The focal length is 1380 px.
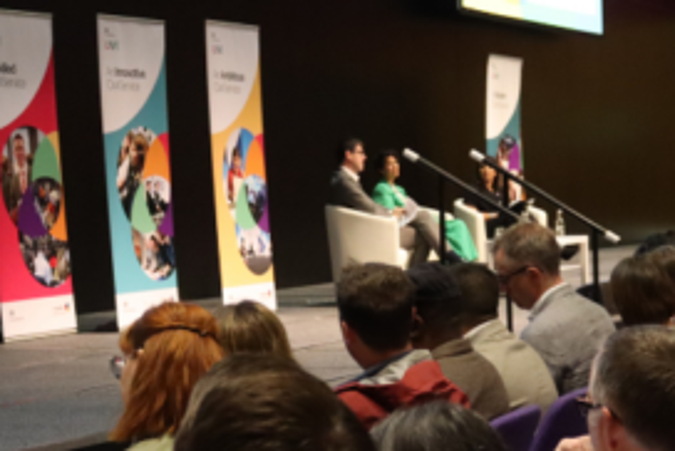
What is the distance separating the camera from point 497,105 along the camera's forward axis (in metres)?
12.5

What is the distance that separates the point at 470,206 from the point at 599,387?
30.0 ft

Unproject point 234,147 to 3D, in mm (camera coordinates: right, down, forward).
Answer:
(-618, -473, 8416)

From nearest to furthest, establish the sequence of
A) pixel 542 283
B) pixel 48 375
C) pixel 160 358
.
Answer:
pixel 160 358
pixel 542 283
pixel 48 375

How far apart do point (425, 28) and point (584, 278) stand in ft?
9.36

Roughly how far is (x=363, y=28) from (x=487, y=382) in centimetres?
781

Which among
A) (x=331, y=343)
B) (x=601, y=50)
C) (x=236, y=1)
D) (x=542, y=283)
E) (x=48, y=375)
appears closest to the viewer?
(x=542, y=283)

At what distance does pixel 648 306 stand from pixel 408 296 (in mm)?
995

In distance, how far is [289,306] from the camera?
30.5 ft

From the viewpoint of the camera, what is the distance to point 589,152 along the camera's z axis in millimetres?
14412

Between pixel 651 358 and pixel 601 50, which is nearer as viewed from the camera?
pixel 651 358

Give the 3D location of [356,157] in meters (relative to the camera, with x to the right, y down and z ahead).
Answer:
(0.14, -0.49, 9.86)

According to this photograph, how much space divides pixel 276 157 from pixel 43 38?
124 inches

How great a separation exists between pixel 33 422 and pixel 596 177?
35.4 ft

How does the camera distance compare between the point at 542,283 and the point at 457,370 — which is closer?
the point at 457,370

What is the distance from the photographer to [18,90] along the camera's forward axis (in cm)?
703

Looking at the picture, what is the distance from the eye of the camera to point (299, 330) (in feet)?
24.9

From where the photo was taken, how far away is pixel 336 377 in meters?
5.64

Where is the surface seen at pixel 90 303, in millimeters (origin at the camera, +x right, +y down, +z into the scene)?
(-1517, 481, 8701)

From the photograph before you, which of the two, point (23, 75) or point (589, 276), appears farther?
point (589, 276)

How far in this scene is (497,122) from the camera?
12.5m

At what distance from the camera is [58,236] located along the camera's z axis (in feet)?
23.9

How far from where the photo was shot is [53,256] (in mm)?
7254
